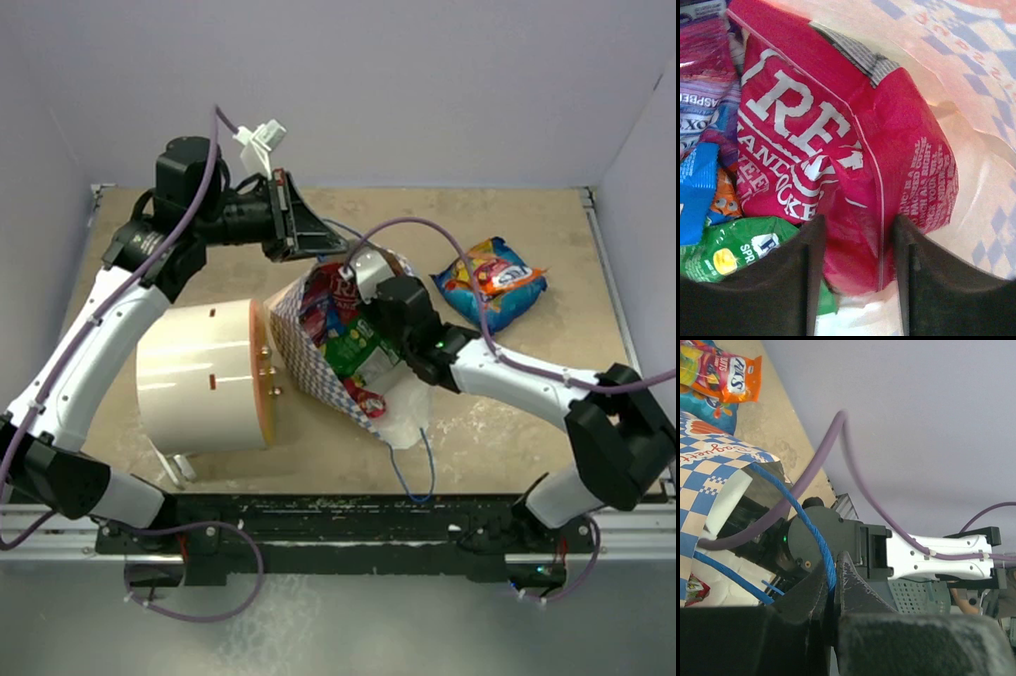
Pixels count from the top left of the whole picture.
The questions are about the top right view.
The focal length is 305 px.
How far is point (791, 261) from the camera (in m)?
0.089
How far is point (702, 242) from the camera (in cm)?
16.4
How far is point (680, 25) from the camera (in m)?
0.136
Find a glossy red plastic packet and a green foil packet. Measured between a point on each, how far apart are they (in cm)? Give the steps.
Glossy red plastic packet: pixel (841, 145), depth ≈ 13.7 cm
Green foil packet: pixel (741, 250), depth ≈ 16.3 cm
Gap across the image ≈ 7.7 cm
Depth gap = 16.3 − 13.7 = 2.6 cm
Distance = √(gap across the image² + depth gap²) = √(7.7² + 2.6²) = 8.1 cm
